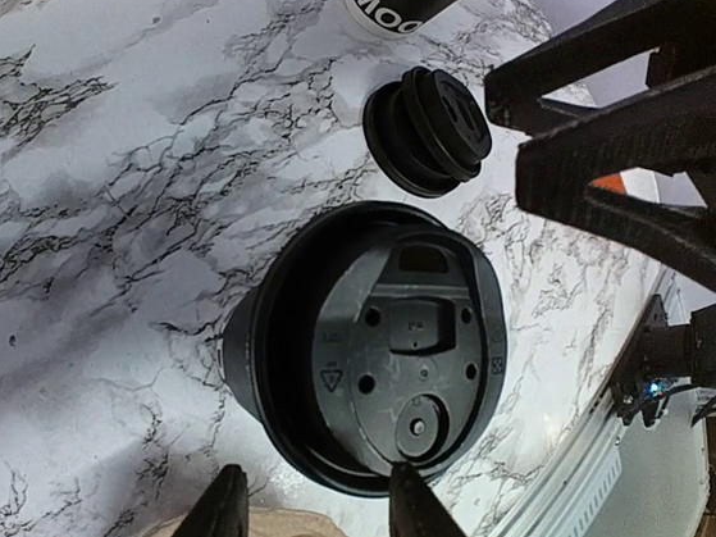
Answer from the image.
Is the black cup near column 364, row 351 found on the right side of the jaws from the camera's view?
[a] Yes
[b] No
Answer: [a]
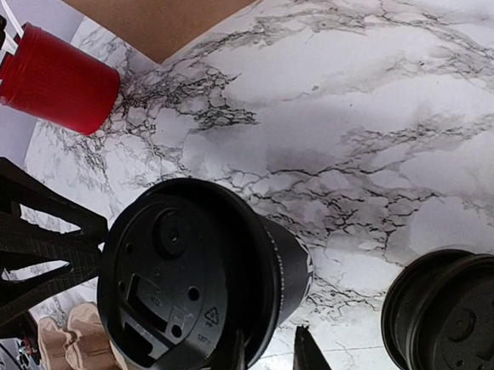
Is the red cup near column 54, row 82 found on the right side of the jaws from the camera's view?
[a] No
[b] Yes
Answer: [a]
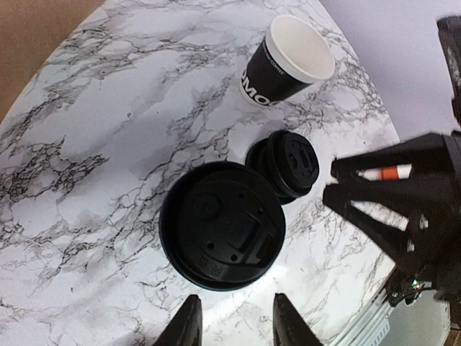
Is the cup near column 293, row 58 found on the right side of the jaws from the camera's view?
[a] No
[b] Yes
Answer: [b]
